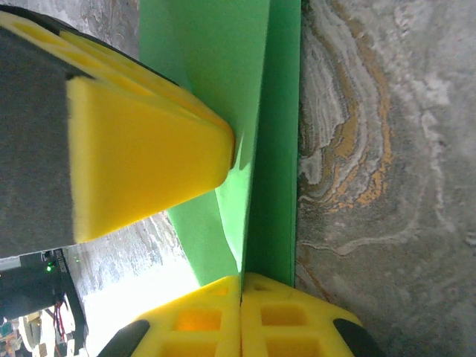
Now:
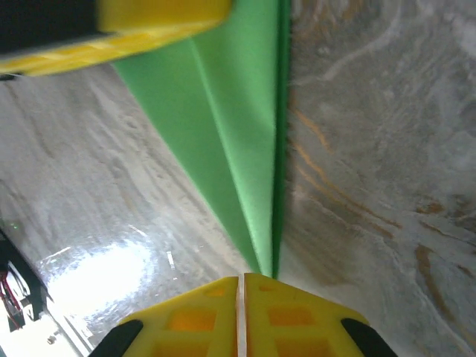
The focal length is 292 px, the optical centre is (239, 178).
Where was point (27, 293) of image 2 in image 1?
[73, 328]
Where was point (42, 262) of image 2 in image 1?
[88, 304]
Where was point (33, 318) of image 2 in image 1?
[74, 353]
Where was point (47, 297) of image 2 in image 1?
[88, 337]
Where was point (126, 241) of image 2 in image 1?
hidden
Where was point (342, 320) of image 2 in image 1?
on the gripper
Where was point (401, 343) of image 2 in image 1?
out of view
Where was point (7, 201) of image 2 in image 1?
hidden
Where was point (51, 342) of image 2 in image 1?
out of view
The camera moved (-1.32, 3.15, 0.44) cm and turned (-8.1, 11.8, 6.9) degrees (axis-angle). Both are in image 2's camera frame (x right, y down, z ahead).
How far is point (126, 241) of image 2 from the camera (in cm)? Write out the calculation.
Same point in image 1: hidden, so can't triangulate
Estimated depth ≈ 16.4 cm
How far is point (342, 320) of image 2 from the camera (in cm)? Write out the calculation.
Same point in image 1: it moves with the camera, so can't triangulate
Estimated depth ≈ 6.2 cm
